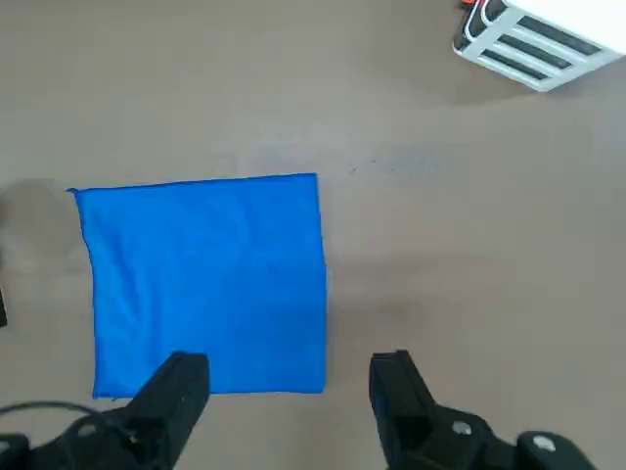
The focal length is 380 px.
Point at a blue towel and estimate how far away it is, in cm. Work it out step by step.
Pixel: (209, 268)
Opposite edges: (94, 297), (324, 282)
Size in pixels = √((324 − 94)² + (297 − 282)²) = 230 px
Physical size ≈ 37.0 cm
Depth = focal length × physical size / size in pixels = 380 × 37.0 / 230 = 61.1 cm
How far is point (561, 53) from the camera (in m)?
0.471
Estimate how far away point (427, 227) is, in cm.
59.5
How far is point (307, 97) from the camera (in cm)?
57.4
